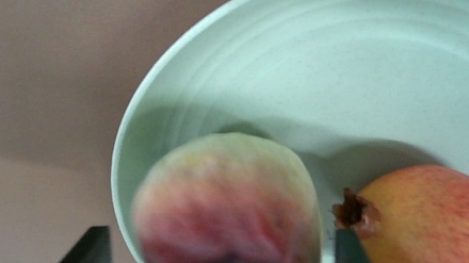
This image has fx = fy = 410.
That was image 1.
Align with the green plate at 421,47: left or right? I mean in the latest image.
Right.

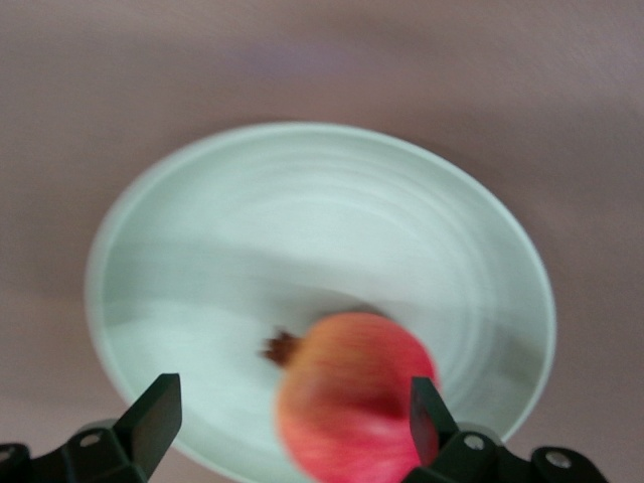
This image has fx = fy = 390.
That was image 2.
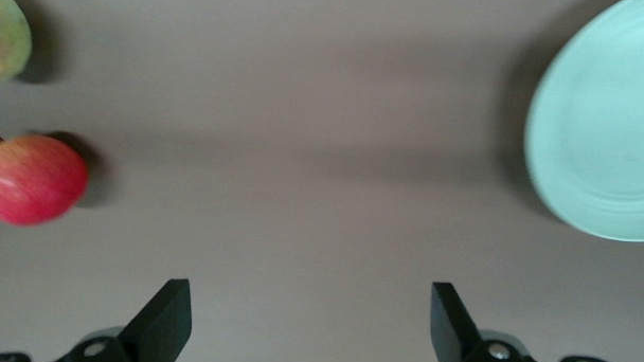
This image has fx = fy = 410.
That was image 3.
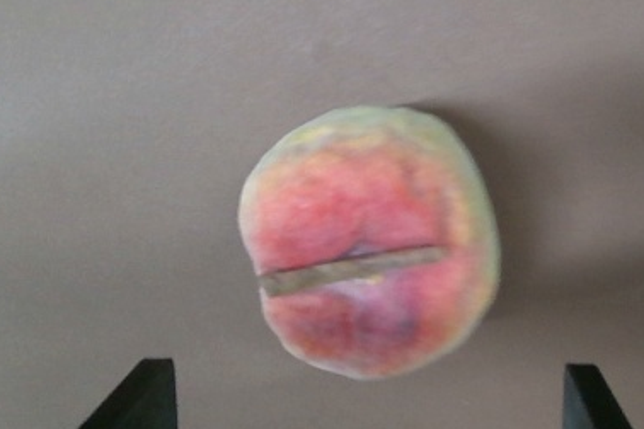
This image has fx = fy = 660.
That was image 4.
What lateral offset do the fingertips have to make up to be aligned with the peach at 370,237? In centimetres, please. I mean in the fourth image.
Left: 0.2 cm.

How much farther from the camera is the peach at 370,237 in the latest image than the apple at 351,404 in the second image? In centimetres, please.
2.6 cm.

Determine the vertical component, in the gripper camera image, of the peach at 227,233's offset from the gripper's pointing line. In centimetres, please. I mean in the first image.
Up: 1.3 cm.

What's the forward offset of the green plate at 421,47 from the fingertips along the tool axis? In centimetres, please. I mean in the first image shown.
1.3 cm.

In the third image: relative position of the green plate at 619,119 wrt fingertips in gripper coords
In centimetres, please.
Right: 24.8 cm, then up: 5.8 cm, then forward: 18.5 cm.

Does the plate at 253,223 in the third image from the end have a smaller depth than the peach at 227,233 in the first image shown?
No.

